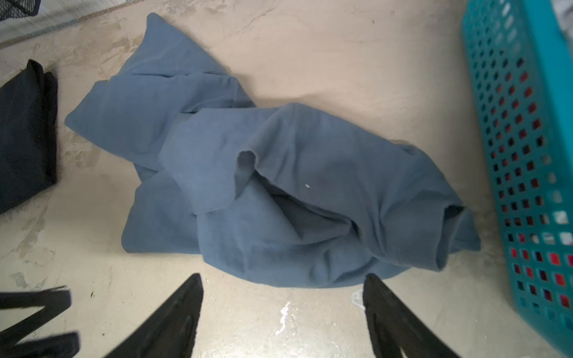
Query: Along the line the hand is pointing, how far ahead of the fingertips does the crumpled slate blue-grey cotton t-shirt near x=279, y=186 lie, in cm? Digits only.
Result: 8.6
